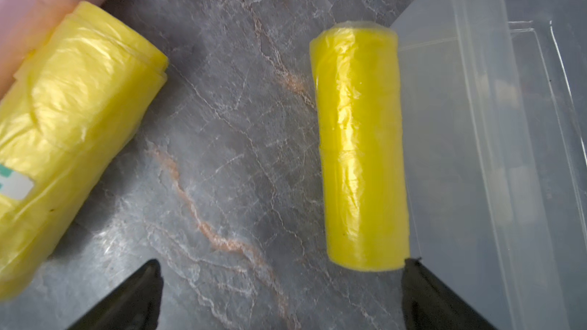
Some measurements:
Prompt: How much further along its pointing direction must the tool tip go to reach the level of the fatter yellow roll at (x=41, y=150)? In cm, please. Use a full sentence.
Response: Ignoring sideways offset, the fatter yellow roll at (x=41, y=150) is ahead of the fingertips along the tool axis by 3.2 cm.

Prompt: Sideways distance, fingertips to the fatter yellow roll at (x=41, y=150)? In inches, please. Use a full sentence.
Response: The off-center distance of the fatter yellow roll at (x=41, y=150) from the gripper centerline is 4.2 in to the left.

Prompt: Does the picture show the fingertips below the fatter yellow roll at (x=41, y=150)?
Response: Yes.

